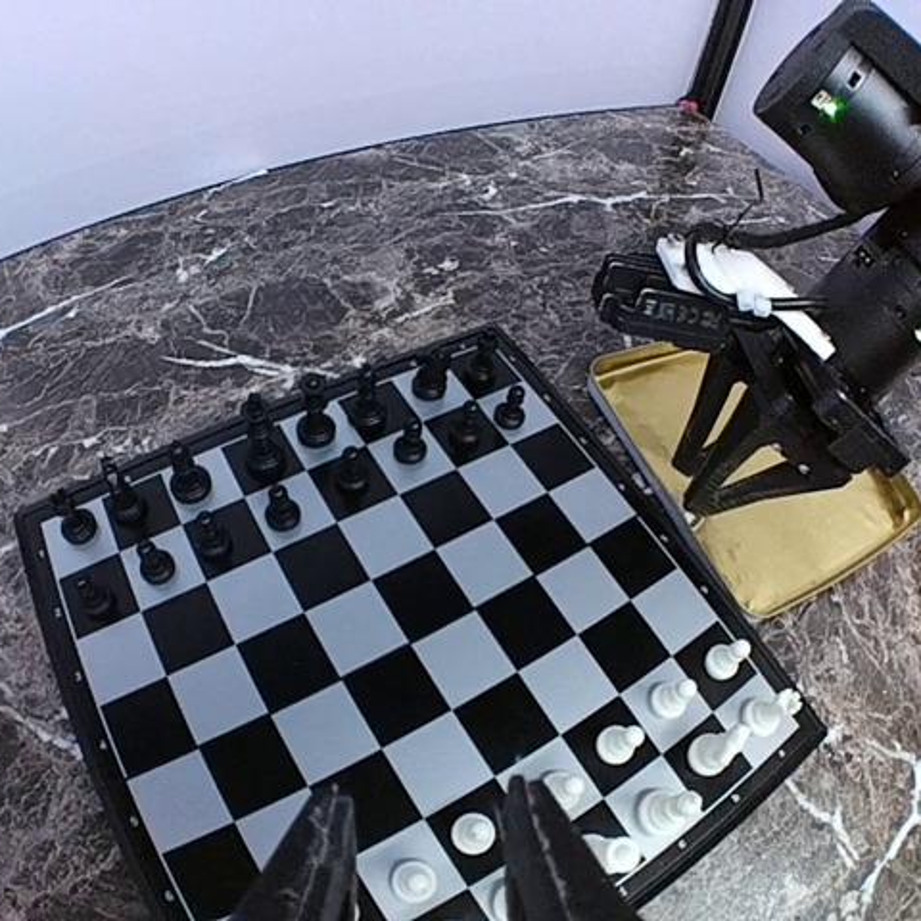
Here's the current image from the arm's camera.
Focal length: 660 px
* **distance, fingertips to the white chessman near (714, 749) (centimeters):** 18.2
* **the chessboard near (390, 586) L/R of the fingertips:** left
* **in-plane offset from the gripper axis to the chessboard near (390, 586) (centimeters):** 1.4 to the left and 7.2 down
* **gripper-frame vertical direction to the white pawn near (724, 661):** down
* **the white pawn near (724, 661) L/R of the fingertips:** right
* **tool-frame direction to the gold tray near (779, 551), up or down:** down
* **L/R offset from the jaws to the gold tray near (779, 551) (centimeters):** 19.2 to the right
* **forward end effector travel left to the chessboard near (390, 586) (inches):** 6.6
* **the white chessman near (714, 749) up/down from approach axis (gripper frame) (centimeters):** 10.5 down
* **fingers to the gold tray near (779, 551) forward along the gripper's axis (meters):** 0.207
